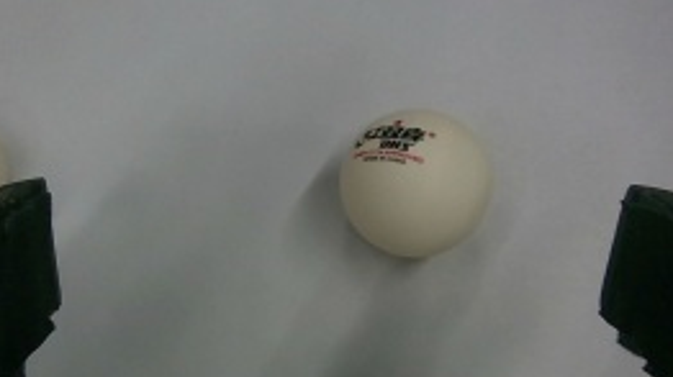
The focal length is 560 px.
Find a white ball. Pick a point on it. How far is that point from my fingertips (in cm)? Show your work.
Where the fingertips would meet: at (325, 219), depth ≈ 11.4 cm
White ball: at (414, 165), depth ≈ 13.5 cm
Forward = object depth - fingertip depth = 13.5 - 11.4 = 2.1 cm
Right of the fingertips ≈ 2.3 cm
Down from the fingertips ≈ -1.2 cm
Total distance = √(forward² + right² + down²) = √(2.1² + 2.3² + (-1.2)²) = 3.3 cm
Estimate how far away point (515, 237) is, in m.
0.167
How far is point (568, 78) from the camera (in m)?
0.188
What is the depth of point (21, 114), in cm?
19.2
